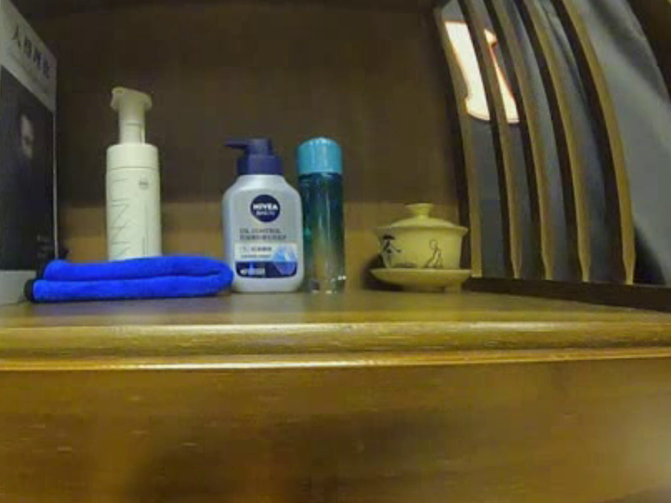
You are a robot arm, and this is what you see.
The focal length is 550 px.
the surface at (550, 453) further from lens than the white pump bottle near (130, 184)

No

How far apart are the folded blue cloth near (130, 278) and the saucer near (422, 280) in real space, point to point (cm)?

27.2 cm

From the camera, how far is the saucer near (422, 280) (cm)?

52.2 cm

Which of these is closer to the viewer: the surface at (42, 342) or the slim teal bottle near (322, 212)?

The surface at (42, 342)

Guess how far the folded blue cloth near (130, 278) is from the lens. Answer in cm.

38.6 cm

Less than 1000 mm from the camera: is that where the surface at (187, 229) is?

Yes

